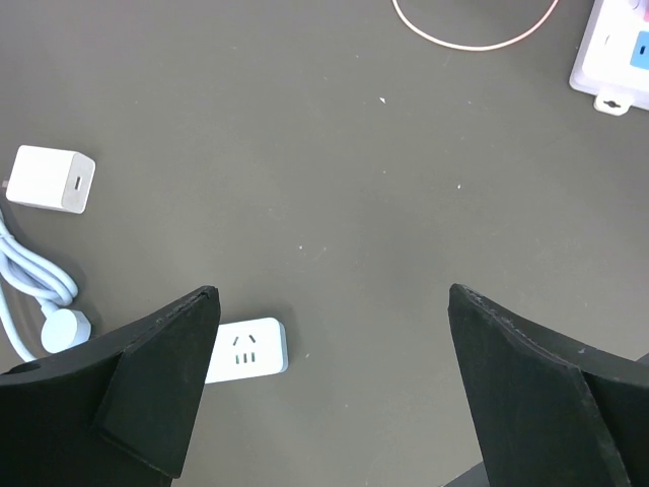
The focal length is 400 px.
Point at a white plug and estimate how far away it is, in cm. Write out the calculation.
Location: (250, 349)
Opposite edges: (240, 321), (248, 377)
Size in the image = √((248 - 240)² + (377 - 321)²) = 57 px
Physical size ≈ 4.3 cm
Depth = focal length · physical size / size in the image = 400 · 4.3 / 57 = 30.2 cm
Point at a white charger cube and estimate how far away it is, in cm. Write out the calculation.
Location: (51, 178)
Opposite edges: (46, 208), (56, 149)
Size in the image = √((56 - 46)² + (208 - 149)²) = 60 px
Physical size ≈ 5.5 cm
Depth = focal length · physical size / size in the image = 400 · 5.5 / 60 = 36.7 cm
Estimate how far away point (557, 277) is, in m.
0.33
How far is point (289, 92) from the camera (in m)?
0.38
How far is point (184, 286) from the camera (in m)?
0.36
